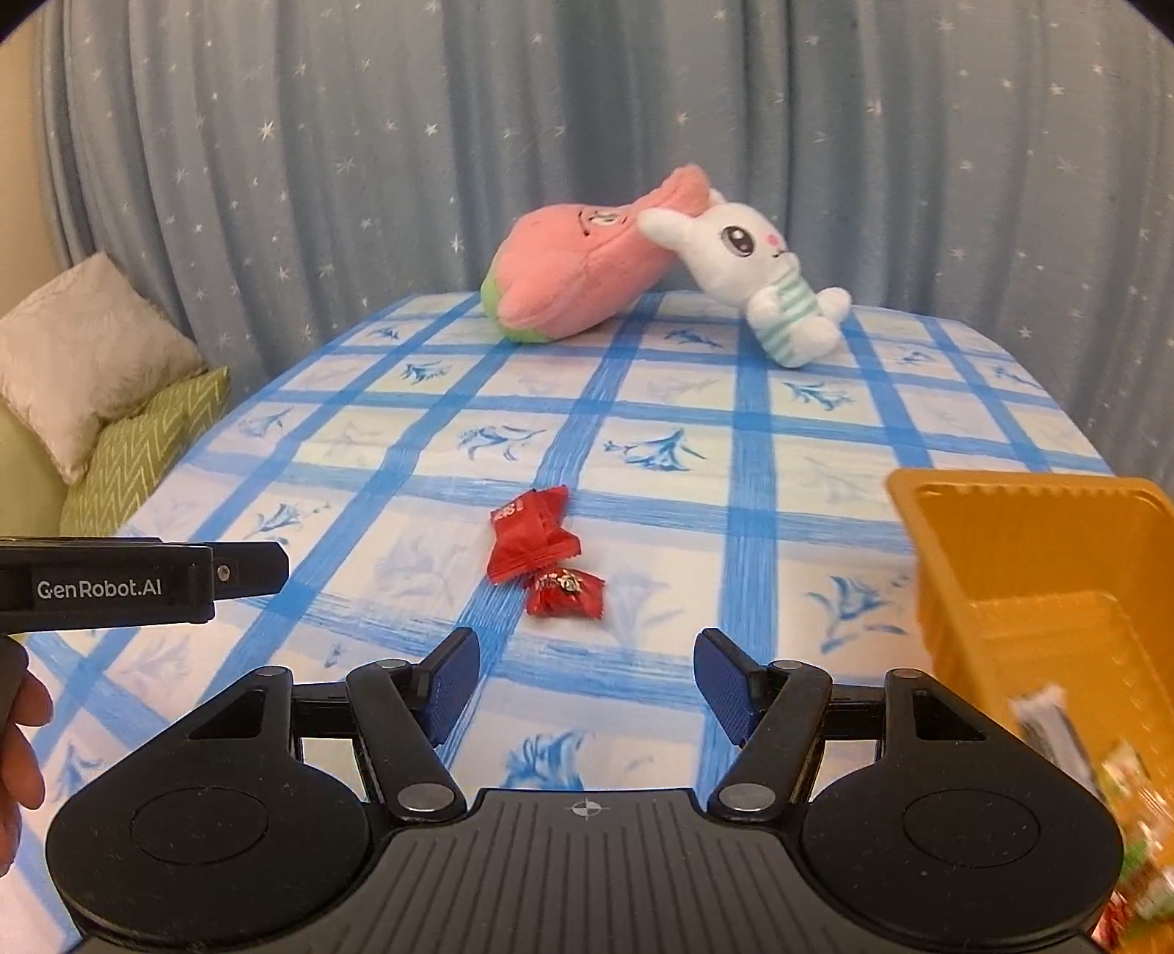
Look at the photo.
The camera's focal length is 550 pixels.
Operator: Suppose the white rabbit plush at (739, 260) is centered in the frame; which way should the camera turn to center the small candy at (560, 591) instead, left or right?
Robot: left
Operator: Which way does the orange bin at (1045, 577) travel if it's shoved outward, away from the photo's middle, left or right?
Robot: right
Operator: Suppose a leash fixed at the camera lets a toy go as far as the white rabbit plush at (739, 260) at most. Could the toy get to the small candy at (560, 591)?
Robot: yes
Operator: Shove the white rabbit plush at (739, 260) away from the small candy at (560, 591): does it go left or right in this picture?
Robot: right
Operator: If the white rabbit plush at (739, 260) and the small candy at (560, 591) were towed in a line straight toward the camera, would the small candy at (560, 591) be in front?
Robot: yes
